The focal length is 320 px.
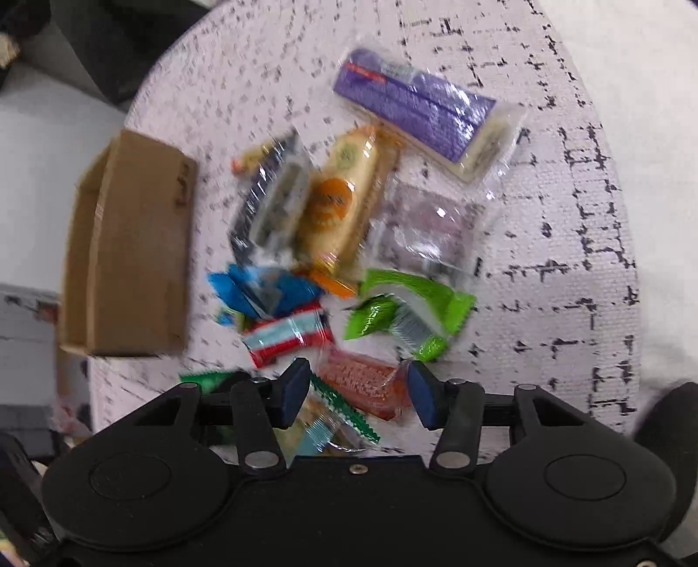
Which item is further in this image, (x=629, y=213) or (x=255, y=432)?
(x=629, y=213)

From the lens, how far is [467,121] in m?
0.141

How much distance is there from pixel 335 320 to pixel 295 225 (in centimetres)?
5.9

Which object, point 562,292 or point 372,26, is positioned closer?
point 562,292

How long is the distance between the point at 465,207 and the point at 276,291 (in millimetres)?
106

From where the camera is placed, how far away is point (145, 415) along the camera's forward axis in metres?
0.067

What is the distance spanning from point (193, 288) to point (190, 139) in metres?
0.177

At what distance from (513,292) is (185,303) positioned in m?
0.260

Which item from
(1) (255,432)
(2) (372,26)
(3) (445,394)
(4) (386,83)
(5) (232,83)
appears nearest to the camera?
(1) (255,432)

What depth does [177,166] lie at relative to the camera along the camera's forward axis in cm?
26.2

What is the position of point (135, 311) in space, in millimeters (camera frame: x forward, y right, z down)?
(214, -177, 19)

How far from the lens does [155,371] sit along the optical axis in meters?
0.293

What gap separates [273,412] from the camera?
8.7 cm

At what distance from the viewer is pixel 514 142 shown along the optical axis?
0.141 m

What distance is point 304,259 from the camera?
0.574ft

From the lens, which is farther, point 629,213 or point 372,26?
point 372,26

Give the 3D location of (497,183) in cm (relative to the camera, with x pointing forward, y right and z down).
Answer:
(15.6, 7.4, -5.5)

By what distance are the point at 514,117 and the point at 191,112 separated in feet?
1.172

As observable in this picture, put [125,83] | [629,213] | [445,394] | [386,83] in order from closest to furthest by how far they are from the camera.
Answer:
[445,394] < [629,213] < [386,83] < [125,83]

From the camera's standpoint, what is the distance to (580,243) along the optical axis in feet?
0.453

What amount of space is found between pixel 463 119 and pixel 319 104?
4.87 inches

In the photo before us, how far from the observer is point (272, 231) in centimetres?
15.4

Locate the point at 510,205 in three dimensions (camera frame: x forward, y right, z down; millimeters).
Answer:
(156, 80, -43)
